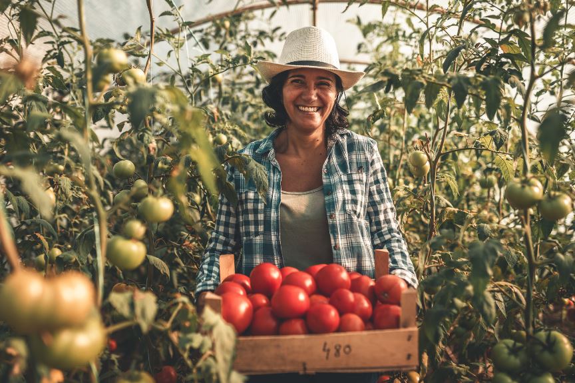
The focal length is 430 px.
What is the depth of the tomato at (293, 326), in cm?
119.8
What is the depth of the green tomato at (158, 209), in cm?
110.1
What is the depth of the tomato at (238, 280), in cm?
148.8
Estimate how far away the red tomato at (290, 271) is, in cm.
156.2
